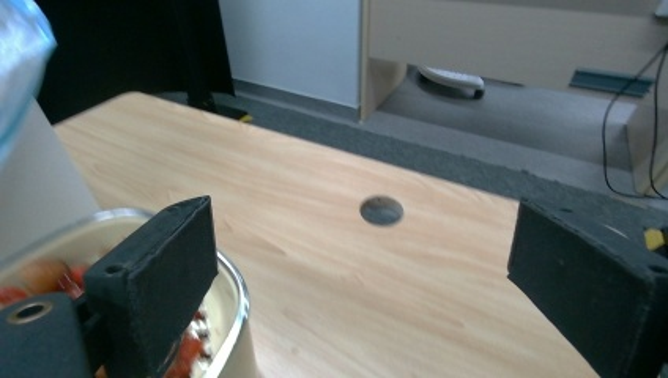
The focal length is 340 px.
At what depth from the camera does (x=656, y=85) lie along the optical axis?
3.512ft

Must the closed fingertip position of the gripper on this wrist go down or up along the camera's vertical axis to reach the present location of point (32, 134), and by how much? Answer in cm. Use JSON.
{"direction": "up", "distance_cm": 5.0}

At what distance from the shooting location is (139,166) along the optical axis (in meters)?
0.471

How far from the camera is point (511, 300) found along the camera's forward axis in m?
0.302

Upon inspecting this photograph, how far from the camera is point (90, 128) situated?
1.820 feet

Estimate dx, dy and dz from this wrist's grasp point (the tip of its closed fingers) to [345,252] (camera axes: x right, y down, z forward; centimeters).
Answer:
(0.4, 5.8, 23.4)

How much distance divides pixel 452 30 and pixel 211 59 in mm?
1054

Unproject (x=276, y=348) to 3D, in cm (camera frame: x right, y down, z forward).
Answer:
(-4.5, 12.9, 27.5)

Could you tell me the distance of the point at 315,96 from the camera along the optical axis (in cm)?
175.1

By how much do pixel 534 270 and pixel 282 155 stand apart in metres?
0.420

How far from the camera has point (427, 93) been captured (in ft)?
6.267

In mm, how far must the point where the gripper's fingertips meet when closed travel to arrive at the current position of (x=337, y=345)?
203

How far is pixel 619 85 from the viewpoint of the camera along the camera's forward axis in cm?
112.0

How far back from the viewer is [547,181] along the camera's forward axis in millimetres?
1327

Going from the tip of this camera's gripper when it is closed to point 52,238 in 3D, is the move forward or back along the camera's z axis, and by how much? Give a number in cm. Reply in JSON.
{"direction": "forward", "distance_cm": 8.6}

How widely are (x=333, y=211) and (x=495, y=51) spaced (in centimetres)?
116.9

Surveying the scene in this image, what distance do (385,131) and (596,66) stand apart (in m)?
0.811

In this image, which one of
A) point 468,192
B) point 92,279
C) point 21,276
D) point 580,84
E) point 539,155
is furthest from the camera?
point 539,155

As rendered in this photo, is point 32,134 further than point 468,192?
No

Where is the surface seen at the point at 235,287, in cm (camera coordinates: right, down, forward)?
(-4.9, 5.0, 17.3)

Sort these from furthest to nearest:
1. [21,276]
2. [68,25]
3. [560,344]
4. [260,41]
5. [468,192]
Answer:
[260,41], [68,25], [468,192], [560,344], [21,276]

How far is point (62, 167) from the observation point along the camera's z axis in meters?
0.302

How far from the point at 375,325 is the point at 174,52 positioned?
165.7cm

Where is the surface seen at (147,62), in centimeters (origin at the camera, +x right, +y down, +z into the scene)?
(-86.2, -58.9, 158.0)

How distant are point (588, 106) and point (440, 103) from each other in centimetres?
75.3

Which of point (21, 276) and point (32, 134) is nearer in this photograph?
point (21, 276)

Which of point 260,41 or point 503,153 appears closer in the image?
point 503,153
